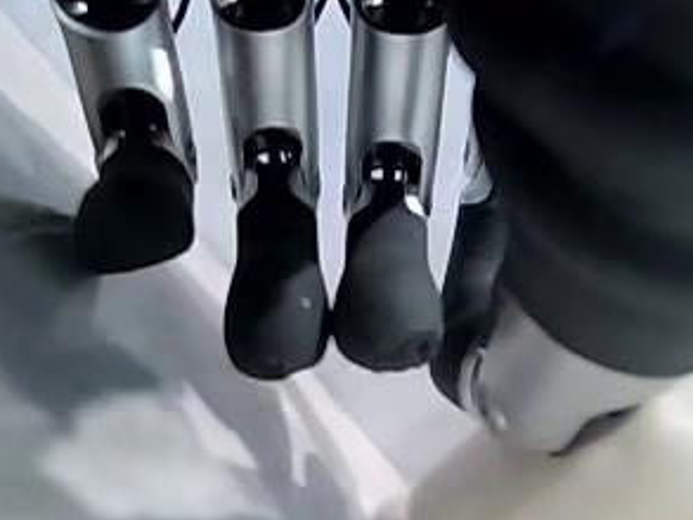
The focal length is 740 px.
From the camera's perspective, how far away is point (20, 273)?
0.089 m

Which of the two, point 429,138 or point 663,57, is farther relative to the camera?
point 429,138

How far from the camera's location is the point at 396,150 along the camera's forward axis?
0.135 m

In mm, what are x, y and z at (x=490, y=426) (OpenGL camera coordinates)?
(22, -26, -112)

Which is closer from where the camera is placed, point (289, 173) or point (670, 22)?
point (670, 22)

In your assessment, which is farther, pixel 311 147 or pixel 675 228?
pixel 311 147

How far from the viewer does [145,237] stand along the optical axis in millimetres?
116

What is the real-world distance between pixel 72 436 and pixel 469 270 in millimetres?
69

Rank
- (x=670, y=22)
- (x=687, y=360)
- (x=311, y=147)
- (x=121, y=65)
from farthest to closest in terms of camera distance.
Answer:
(x=311, y=147) → (x=121, y=65) → (x=687, y=360) → (x=670, y=22)

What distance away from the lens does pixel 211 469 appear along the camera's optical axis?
0.097 metres

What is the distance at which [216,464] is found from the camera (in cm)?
9.9

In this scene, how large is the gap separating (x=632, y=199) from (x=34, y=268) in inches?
2.81

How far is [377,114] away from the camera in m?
0.131

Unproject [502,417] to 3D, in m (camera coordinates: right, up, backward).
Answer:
(0.023, -0.024, -0.109)

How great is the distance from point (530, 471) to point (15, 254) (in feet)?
0.285

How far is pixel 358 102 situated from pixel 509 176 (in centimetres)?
6.2

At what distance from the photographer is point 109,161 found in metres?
0.119

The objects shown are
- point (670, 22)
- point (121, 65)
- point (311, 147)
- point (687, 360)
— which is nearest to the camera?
point (670, 22)

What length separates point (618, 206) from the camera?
0.066m

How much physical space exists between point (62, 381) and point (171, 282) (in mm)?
56

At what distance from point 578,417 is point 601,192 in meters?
0.047

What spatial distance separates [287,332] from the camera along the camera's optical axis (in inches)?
4.69

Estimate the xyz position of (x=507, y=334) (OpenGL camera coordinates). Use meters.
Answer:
(0.021, -0.010, -0.097)
